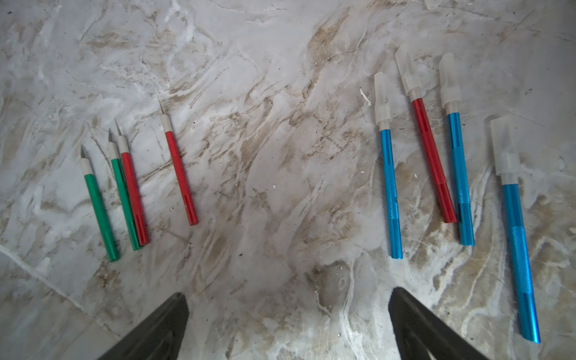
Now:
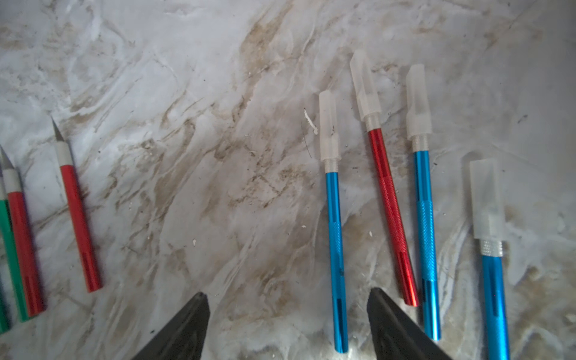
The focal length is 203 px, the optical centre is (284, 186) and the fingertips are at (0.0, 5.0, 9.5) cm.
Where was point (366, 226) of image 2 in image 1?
[411, 170]
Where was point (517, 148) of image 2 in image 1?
[525, 112]
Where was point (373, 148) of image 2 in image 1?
[416, 112]
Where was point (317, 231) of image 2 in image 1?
[373, 175]
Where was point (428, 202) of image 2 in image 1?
[460, 148]
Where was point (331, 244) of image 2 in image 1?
[387, 181]
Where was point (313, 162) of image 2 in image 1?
[368, 125]
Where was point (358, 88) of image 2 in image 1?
[403, 71]
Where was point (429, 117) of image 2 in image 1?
[459, 89]
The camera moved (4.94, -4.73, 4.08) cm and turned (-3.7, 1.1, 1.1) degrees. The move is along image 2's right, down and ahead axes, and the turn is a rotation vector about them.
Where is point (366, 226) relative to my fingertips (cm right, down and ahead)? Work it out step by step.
Same point in image 1: (411, 170)
Lens distortion: small
With the camera's turn undone = (411, 170) rotated by (3.7, -1.1, -1.1) degrees = (406, 155)
Shift in y = 155 − 226 = -71 px
Pixels from centre = 155 − 186 = -31 px
Depth = (focal length × move down − pixels from centre × move ahead) ÷ shift = (203 × (-4.73) − (-31) × 4.08) ÷ (-71) = (-960.19 − (-126.48)) ÷ (-71) = -833.71 ÷ (-71) = 11.7 cm
Right of the camera = (x − centre x) × depth ÷ focal length = (366 − 284) × 11.7 ÷ 203 = 4.7 cm
Down from the camera = (y − centre y) × depth ÷ focal length = (226 − 186) × 11.7 ÷ 203 = 2.3 cm
From the fingertips = (right, down, depth) − fingertips = (4.7, 2.3, 11.7) − (0.0, 5.0, 9.5) = (4.7, -2.7, 2.2) cm
Between the fingers? no
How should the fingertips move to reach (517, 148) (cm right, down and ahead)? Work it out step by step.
Same point in image 1: (525, 112)
Lens distortion: small
With the camera's turn undone = (525, 112) rotated by (3.7, -1.1, -1.1) degrees = (520, 94)
Shift in y = 94 − 148 = -54 px
Pixels from centre = 94 − 186 = -92 px
Depth = (focal length × move down − pixels from centre × move ahead) ÷ shift = (203 × (-4.73) − (-92) × 4.08) ÷ (-54) = (-960.19 − (-375.36)) ÷ (-54) = -584.83 ÷ (-54) = 10.8 cm
Right of the camera = (x − centre x) × depth ÷ focal length = (517 − 284) × 10.8 ÷ 203 = 12.4 cm
Down from the camera = (y − centre y) × depth ÷ focal length = (148 − 186) × 10.8 ÷ 203 = -2.0 cm
From the fingertips = (right, down, depth) − fingertips = (12.4, -2.0, 10.8) − (0.0, 5.0, 9.5) = (12.4, -7.0, 1.3) cm
Between the fingers? no
